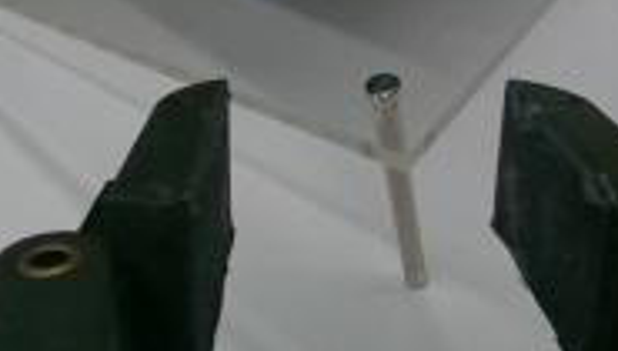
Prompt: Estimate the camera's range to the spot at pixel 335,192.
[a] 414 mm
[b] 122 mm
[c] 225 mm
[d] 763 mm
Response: c

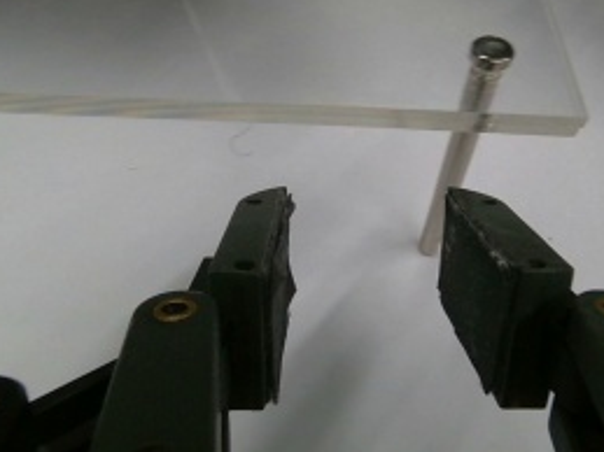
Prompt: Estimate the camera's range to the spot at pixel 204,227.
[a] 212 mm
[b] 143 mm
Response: b

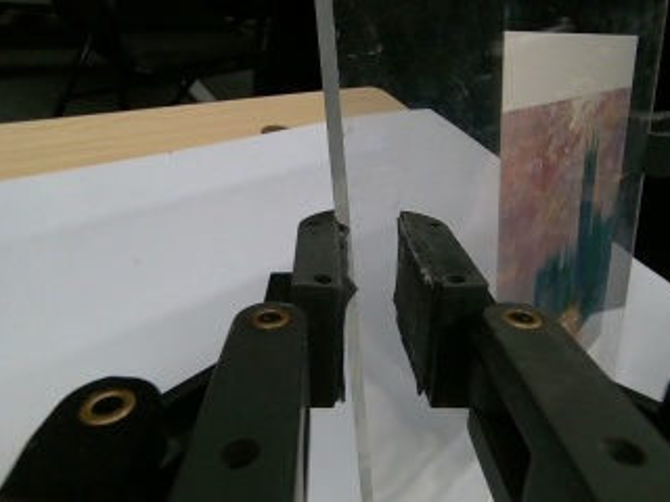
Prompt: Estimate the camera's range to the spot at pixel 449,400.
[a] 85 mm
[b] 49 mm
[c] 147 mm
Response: a

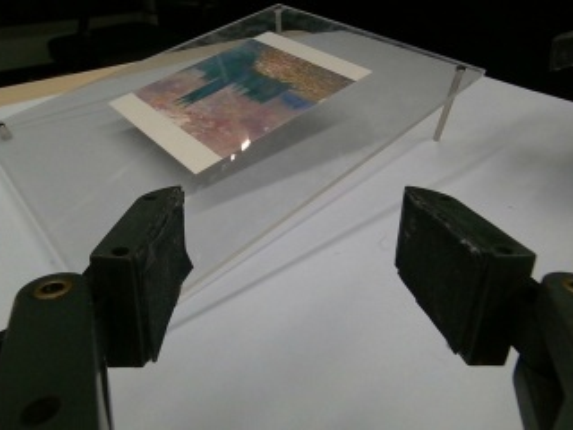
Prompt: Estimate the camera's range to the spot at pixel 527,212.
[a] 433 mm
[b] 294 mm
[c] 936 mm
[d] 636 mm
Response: b

